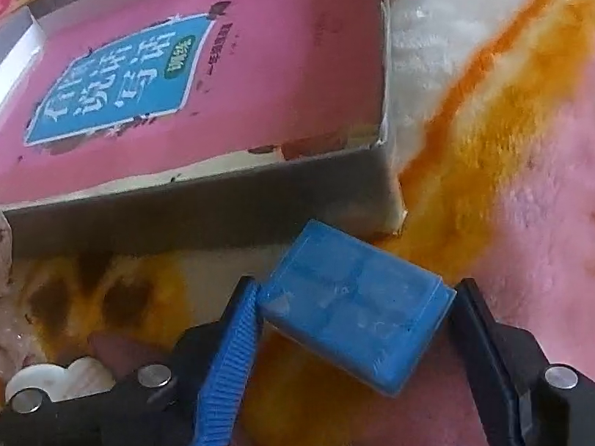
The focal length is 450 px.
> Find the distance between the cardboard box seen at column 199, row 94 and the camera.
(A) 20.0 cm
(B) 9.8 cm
A
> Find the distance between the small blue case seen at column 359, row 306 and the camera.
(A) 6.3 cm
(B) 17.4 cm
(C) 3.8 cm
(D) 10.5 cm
D
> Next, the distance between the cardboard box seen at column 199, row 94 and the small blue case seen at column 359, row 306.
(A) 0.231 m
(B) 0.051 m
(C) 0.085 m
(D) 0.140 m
D
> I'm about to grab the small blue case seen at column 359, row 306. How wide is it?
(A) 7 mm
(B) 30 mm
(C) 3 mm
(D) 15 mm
B
